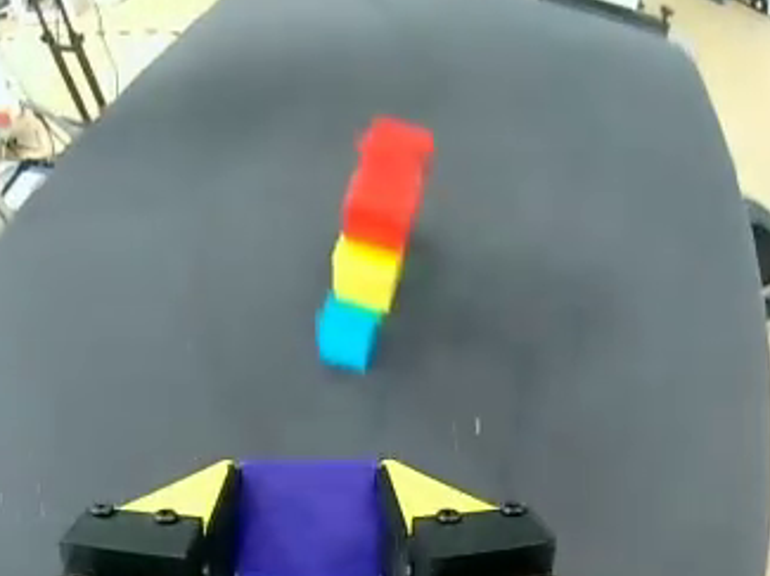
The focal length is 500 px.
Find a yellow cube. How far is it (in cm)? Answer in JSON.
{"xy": [366, 273], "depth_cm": 24.9}
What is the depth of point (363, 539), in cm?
9.7
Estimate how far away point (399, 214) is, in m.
0.226
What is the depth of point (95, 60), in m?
2.204
